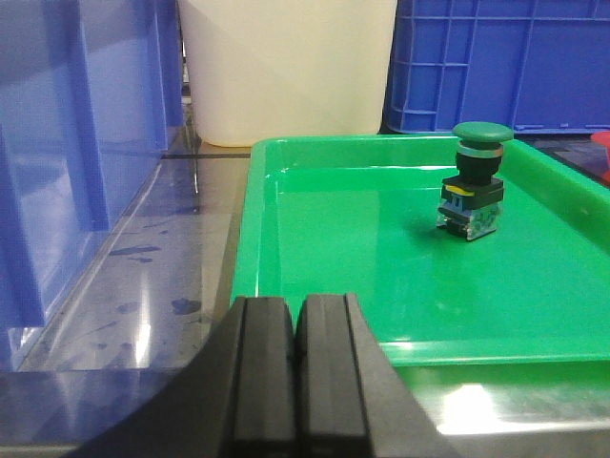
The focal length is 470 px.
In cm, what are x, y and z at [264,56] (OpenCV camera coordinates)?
(-3.3, -15.9, 49.3)

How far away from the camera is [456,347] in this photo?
0.595ft

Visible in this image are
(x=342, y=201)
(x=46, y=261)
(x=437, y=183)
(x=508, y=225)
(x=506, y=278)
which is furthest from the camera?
(x=437, y=183)

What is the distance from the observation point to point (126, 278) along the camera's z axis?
0.288 metres

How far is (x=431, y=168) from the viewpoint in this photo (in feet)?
1.537

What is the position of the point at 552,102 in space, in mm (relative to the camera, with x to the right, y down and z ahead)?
(304, -126, 563)

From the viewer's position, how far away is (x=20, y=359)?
0.210 metres

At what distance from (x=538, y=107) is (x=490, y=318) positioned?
408mm

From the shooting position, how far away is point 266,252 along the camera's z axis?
280 mm

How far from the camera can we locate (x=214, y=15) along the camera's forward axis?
474 mm

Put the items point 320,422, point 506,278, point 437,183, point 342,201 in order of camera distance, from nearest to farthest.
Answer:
1. point 320,422
2. point 506,278
3. point 342,201
4. point 437,183

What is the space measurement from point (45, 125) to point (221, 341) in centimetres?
19.4

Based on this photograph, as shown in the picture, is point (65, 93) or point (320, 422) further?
point (65, 93)

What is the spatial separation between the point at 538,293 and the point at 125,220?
28.6 cm

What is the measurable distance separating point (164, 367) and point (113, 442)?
6.37 inches

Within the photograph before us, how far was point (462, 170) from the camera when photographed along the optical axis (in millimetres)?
317

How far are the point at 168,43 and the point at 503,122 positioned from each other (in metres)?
0.397

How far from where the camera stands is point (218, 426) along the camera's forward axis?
0.221 feet

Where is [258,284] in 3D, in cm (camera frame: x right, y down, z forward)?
(-1.8, 3.8, 23.2)

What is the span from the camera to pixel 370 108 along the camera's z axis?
1.762 ft

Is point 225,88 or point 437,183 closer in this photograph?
point 437,183

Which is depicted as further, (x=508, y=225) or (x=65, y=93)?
(x=508, y=225)

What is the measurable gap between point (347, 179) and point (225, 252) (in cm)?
16.5
